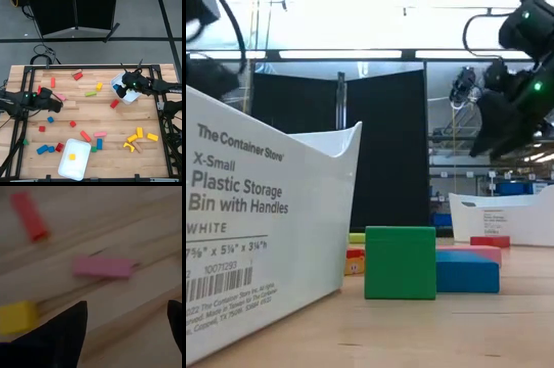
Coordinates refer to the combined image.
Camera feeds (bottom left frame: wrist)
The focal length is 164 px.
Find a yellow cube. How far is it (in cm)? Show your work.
Pixel: (16, 317)
Edge pixels: (15, 302), (20, 332)
Size in the image = sqrt((20 - 15)**2 + (332 - 302)**2) = 30 px
Actual size ~ 3.2 cm
Depth = focal length * actual size / size in the image = 164 * 3.2 / 30 = 17.5 cm
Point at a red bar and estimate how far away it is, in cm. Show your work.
Pixel: (29, 215)
Edge pixels: (20, 221), (38, 211)
Size in the image = sqrt((38 - 20)**2 + (221 - 211)**2) = 21 px
Actual size ~ 2.7 cm
Depth = focal length * actual size / size in the image = 164 * 2.7 / 21 = 21.1 cm
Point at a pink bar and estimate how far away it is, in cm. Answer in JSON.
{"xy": [104, 267], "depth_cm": 21.4}
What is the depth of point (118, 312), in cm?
21.3
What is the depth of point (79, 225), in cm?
24.2
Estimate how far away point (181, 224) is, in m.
0.260
